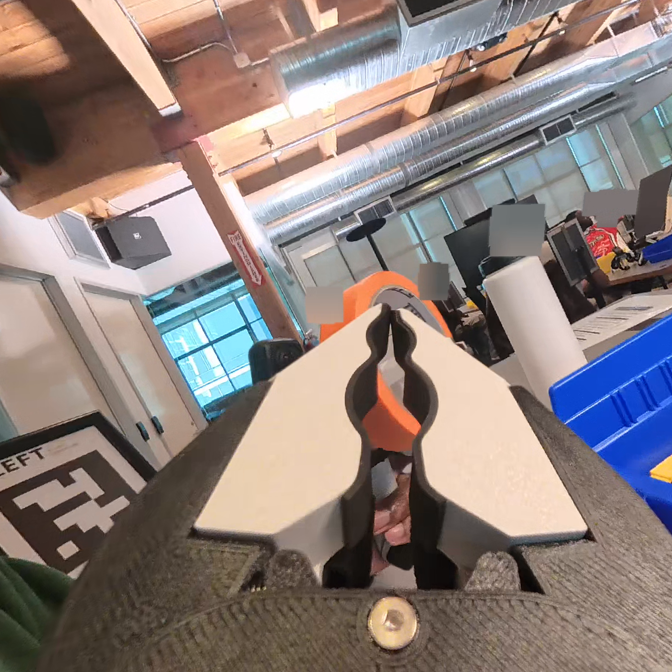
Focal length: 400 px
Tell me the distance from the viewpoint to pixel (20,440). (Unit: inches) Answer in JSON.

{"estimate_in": 27.3}

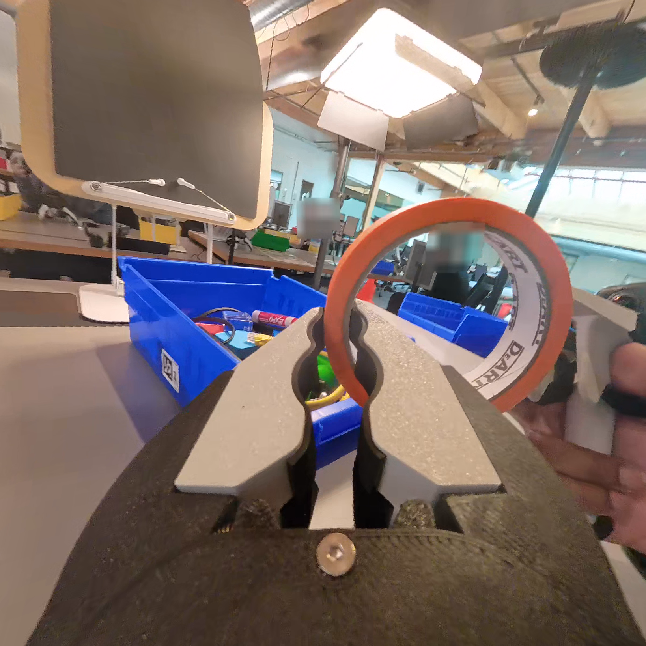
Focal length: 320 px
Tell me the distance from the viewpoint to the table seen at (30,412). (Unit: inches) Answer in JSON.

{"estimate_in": 10.2}

